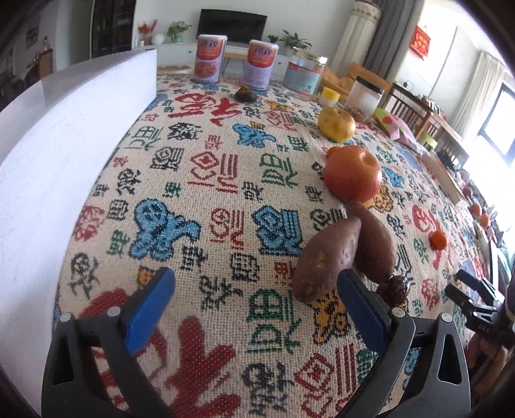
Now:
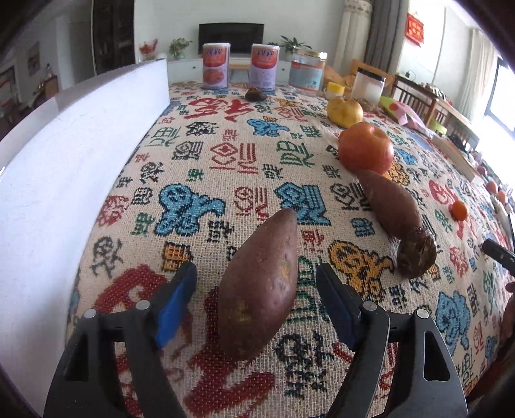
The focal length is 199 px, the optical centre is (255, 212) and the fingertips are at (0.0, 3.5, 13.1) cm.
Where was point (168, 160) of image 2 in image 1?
[146, 168]
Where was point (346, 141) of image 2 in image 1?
[334, 165]
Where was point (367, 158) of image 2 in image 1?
[353, 186]
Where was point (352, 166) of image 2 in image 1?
[337, 192]
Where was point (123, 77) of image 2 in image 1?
[111, 69]
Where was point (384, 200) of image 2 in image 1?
[363, 235]
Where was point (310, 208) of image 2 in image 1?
[286, 237]
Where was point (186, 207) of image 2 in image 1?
[161, 228]
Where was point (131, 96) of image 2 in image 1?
[114, 93]
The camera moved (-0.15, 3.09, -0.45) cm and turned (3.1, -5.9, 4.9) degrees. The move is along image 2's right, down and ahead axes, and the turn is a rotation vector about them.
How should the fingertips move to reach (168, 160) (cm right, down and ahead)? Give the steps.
Match in image 1: (146, 168)
Lens distortion: large, but it mostly cancels out here
Corrected for the turn = (146, 168) rotated by (-3.1, 5.9, -4.9) degrees = (169, 189)
Disparity in y = 189 − 160 = 29 px
Pixels from centre = 189 − 212 = -23 px
Depth = (focal length × move down − pixels from centre × move ahead) ÷ disparity = (199 × 3.09 − (-23) × (-0.45)) ÷ 29 = (614.91 − 10.35) ÷ 29 = 604.56 ÷ 29 = 20.8 cm
Right of the camera ≈ -10.0 cm
Down from the camera ≈ -6.1 cm
Offset = (right, down, depth) − fingertips = (-10.0, -6.1, 20.8) − (0.0, 3.5, 13.1) = (-10.0, -9.6, 7.7) cm
Between the fingers? no
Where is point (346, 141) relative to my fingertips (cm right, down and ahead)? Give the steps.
Match in image 1: (334, 165)
Lens distortion: too large to triangulate
Depth ≈ 19.6 cm
Right of the camera ≈ 10.3 cm
Down from the camera ≈ -8.0 cm
Offset = (right, down, depth) − fingertips = (10.3, -8.0, 19.6) − (0.0, 3.5, 13.1) = (10.3, -11.5, 6.5) cm
Between the fingers? no
